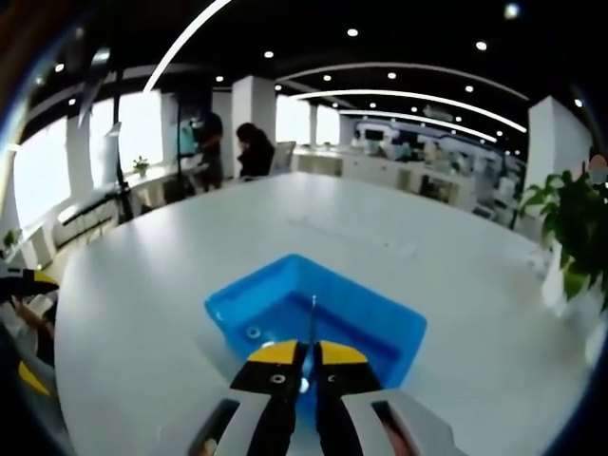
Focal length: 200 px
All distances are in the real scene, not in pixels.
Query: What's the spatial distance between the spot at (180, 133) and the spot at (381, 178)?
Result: 2.17 m
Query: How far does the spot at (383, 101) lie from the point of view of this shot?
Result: 4.00 m
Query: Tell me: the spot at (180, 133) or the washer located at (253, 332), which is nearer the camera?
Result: the washer located at (253, 332)
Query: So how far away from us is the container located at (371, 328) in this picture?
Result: 0.19 m
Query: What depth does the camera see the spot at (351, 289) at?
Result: 0.19 m
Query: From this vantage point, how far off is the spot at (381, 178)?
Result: 2.22 m
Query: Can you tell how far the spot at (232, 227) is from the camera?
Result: 0.43 m
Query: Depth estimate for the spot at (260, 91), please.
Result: 2.87 m
